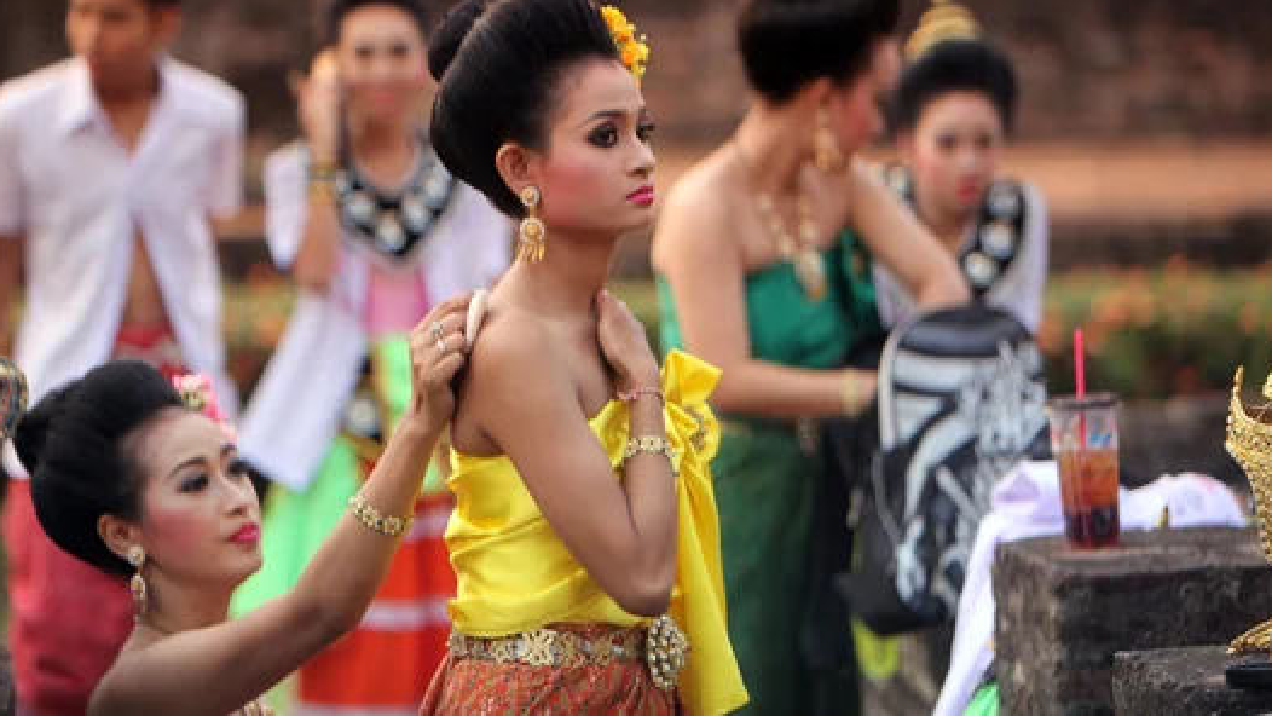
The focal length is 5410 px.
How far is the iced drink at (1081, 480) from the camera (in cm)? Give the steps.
Edge pixels: (1084, 395), (1087, 548)
Actual span ≈ 23.4 cm
Span in the image = √((1087 − 1084)² + (548 − 395)²) = 153 px
Depth = focal length × actual span / span in the image = 5410 × 23.4 / 153 = 827.4 cm
